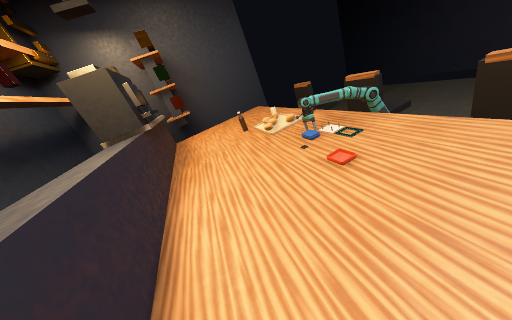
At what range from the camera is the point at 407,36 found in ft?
16.047

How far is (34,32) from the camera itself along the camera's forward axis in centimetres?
281.3

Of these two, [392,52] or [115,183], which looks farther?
[392,52]

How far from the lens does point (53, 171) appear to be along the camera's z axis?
2.503 metres

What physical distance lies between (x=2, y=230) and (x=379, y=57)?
7.770 metres

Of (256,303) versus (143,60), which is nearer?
(256,303)

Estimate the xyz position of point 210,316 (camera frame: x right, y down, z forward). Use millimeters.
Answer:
(-145, 500, 582)

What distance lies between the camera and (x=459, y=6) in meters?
3.876

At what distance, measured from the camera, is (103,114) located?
1550 mm

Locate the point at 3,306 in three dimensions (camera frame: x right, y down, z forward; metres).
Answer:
(-0.457, 0.265, 0.329)

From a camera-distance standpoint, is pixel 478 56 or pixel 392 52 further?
pixel 392 52

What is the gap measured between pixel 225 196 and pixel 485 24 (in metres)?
6.223

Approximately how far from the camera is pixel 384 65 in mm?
5739

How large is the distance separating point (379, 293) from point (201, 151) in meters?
2.143

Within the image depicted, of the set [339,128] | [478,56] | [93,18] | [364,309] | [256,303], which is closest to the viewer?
[364,309]

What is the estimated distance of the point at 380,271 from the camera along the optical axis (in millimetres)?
523

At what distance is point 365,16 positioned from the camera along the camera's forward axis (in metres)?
5.568

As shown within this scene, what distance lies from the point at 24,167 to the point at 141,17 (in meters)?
2.943

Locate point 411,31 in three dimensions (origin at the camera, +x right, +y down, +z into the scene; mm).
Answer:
(4074, -3367, 4769)

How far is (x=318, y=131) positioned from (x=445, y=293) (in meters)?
1.141

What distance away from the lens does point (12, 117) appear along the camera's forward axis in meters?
2.327

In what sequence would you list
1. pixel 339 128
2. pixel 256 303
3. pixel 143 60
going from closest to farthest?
pixel 256 303, pixel 339 128, pixel 143 60

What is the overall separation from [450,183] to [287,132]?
1.235 meters
